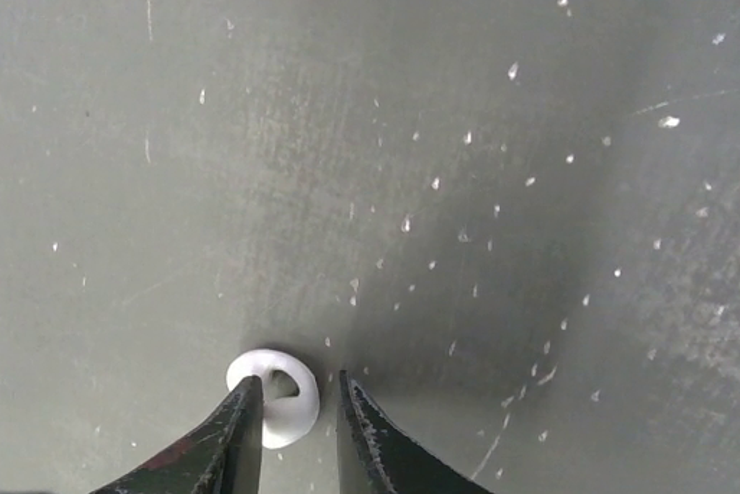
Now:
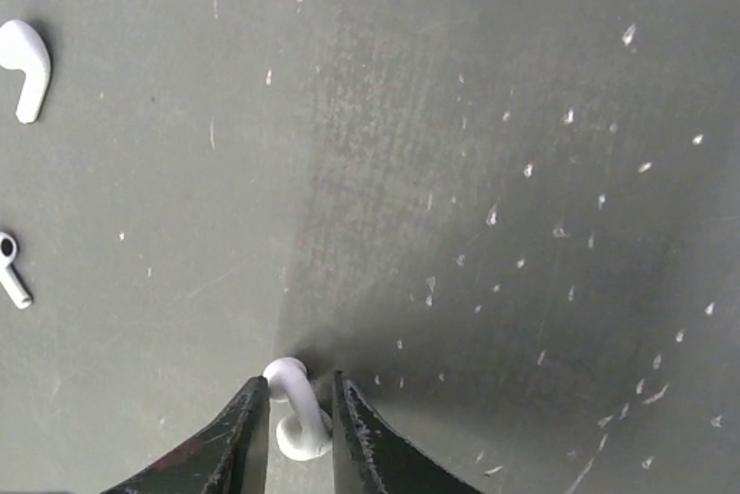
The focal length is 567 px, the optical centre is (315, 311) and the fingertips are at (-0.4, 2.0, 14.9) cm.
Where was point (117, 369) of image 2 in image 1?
[49, 379]
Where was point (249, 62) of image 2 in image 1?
[183, 82]
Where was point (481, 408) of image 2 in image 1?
[402, 396]
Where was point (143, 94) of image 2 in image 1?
[77, 109]
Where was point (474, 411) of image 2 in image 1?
[396, 399]
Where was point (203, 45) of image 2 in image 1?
[138, 64]
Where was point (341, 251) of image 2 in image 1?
[272, 257]
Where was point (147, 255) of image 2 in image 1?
[81, 265]
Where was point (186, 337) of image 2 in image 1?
[122, 345]
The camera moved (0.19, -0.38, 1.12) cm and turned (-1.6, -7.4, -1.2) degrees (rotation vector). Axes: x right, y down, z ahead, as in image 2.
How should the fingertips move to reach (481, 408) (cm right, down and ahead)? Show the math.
Match in image 1: (402, 396)
Lens distortion: small
Corrected for the turn = (402, 396) rotated by (1.6, 7.4, 1.2) degrees = (477, 385)
Disparity in y = 385 - 408 = -23 px
Pixels from centre = 385 - 311 = 74 px
Depth = (focal length × move down - pixels from centre × move ahead) / disparity = (567 × (-0.38) - 74 × 1.12) / (-23) = (-215.46 - 82.88) / (-23) = -298.34 / (-23) = 13.0 cm
Right of the camera = (x - centre x) × depth / focal length = (481 - 315) × 13.0 / 567 = 3.8 cm
Down from the camera = (y - centre y) × depth / focal length = (408 - 311) × 13.0 / 567 = 2.2 cm
From the fingertips = (right, down, depth) - fingertips = (3.8, 2.2, 13.0) - (-0.4, 2.0, 14.9) = (4.2, 0.2, -1.9) cm
Between the fingers? maybe
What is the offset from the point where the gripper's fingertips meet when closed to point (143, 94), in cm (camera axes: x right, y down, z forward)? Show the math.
Match in image 1: (77, 109)
Lens distortion: small
Corrected for the turn = (77, 109) rotated by (1.6, 7.4, 1.2) degrees = (161, 96)
Disparity in x = 161 - 143 = 18 px
Pixels from centre = 161 - 315 = -154 px
Depth = (focal length × move right - pixels from centre × move ahead) / disparity = (567 × 0.19 - (-154) × 1.12) / 18 = (107.73 - (-172.48)) / 18 = 280.21 / 18 = 15.6 cm
Right of the camera = (x - centre x) × depth / focal length = (143 - 315) × 15.6 / 567 = -4.7 cm
Down from the camera = (y - centre y) × depth / focal length = (94 - 311) × 15.6 / 567 = -6.0 cm
From the fingertips = (right, down, depth) - fingertips = (-4.7, -6.0, 15.6) - (-0.4, 2.0, 14.9) = (-4.3, -8.0, 0.7) cm
Between the fingers? no
